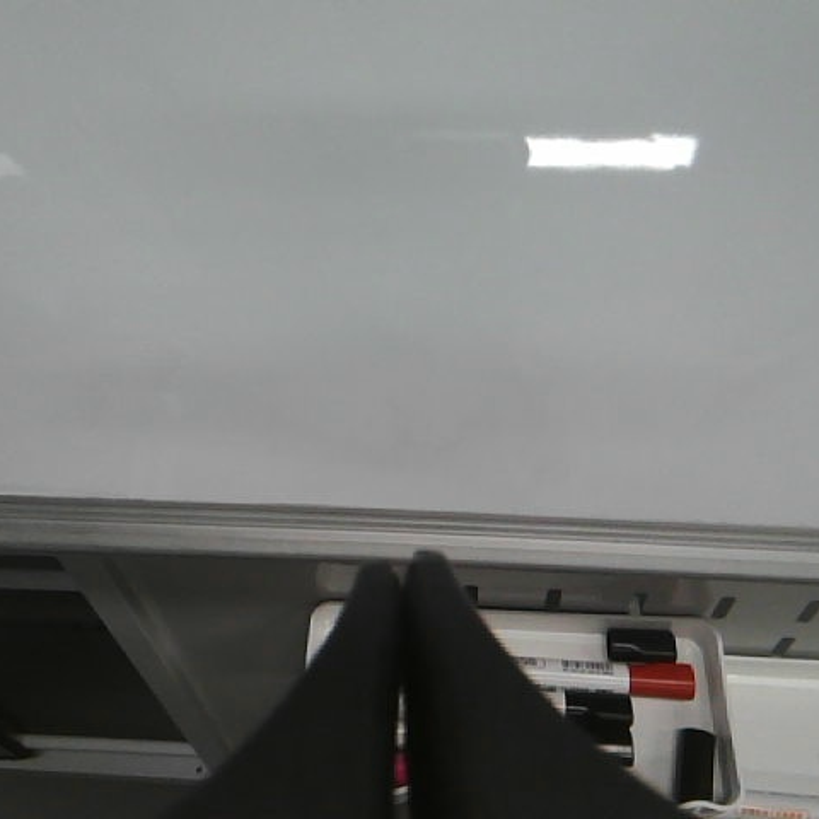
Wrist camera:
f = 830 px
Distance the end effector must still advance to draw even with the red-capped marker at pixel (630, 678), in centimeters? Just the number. 22.3
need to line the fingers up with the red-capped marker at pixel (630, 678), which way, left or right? right
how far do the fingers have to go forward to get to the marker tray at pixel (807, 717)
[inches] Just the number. 9.0
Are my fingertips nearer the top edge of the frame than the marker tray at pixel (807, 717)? yes
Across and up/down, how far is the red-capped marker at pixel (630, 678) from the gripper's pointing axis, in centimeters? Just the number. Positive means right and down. 10.8, 19.4
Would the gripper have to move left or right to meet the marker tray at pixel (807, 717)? right
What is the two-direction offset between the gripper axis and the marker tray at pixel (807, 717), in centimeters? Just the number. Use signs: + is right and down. 19.9, 22.3
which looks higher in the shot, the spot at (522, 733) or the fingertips the fingertips
